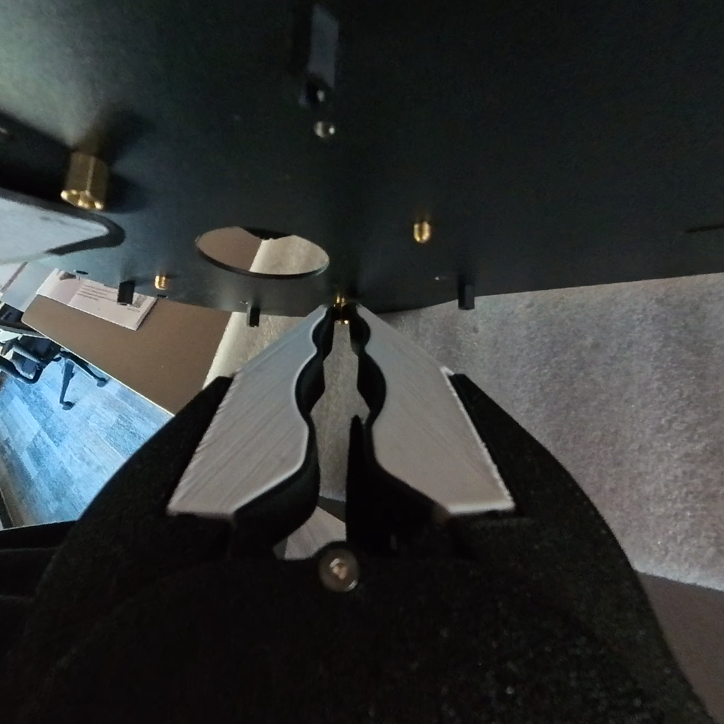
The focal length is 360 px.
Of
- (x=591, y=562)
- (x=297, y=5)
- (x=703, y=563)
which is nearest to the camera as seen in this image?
(x=297, y=5)

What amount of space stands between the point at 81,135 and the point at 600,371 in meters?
0.144

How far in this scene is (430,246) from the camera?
0.321ft

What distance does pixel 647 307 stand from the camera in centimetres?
12.0

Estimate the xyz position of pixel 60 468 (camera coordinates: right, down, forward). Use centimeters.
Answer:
(-200.1, 69.7, 228.3)

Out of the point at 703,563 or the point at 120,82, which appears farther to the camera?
the point at 703,563

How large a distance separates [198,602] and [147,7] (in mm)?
73

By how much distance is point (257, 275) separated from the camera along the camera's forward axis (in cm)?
12.8

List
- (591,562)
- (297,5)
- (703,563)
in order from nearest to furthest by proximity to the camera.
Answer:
(297,5) < (591,562) < (703,563)

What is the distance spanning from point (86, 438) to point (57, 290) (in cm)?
240.0

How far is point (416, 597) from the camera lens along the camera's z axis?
5.1cm

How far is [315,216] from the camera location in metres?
0.082

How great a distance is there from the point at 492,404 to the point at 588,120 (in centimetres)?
5.8

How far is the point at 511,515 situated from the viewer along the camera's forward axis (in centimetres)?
6.6

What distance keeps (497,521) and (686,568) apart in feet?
0.215

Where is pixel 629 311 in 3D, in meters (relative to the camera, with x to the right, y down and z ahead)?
(0.088, -0.017, 0.122)

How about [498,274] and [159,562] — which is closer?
[159,562]

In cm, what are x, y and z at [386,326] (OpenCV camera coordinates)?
(0.8, -1.2, 11.6)

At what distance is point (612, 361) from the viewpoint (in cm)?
11.8

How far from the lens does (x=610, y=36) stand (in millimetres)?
42

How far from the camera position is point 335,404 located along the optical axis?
0.526ft

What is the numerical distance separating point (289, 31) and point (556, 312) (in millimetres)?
123
